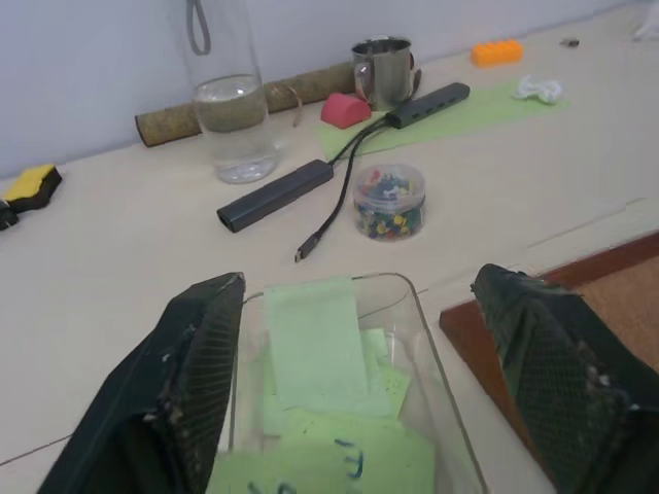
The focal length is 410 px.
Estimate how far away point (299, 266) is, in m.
0.321
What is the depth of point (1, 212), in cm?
42.2
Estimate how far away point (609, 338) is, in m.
0.065
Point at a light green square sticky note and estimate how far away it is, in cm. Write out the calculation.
Pixel: (312, 324)
Edge pixels: (306, 283), (323, 399)
Size in pixels = √((323 − 306)² + (399 − 283)²) = 117 px
Physical size ≈ 6.7 cm
Distance = focal length × physical size ÷ size in pixels = 410 × 6.7 ÷ 117 = 23.5 cm
